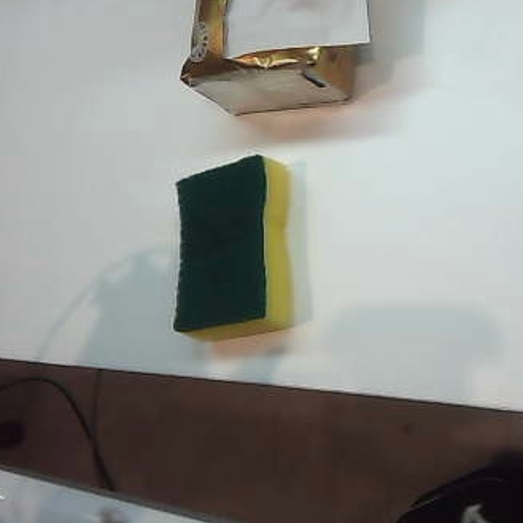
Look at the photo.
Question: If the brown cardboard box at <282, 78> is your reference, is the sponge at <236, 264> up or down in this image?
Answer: Down

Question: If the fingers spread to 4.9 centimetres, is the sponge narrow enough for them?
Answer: No

